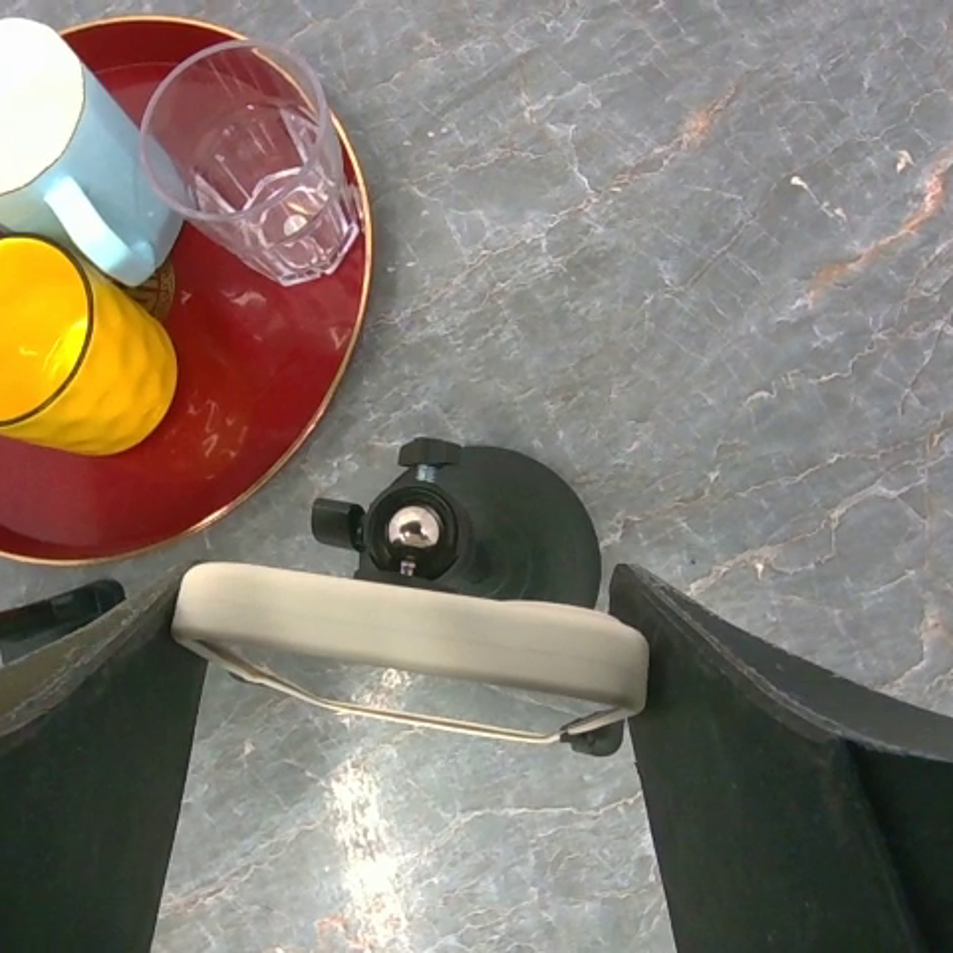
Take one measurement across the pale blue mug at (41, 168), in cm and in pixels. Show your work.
True span ~ 7.4 cm
Edge pixels: (7, 229), (93, 77)
Span in the image = sqrt((93 - 7)**2 + (229 - 77)**2) = 175 px
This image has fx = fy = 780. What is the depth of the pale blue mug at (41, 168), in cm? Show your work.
Depth = focal length * true span / span in the image = 780 * 7.4 / 175 = 33.0 cm
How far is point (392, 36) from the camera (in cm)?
42.5
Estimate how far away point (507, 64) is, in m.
0.410
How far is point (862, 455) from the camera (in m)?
0.347
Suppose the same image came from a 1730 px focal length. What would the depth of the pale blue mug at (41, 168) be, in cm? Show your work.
Depth = focal length * true span / span in the image = 1730 * 7.4 / 175 = 73.2 cm
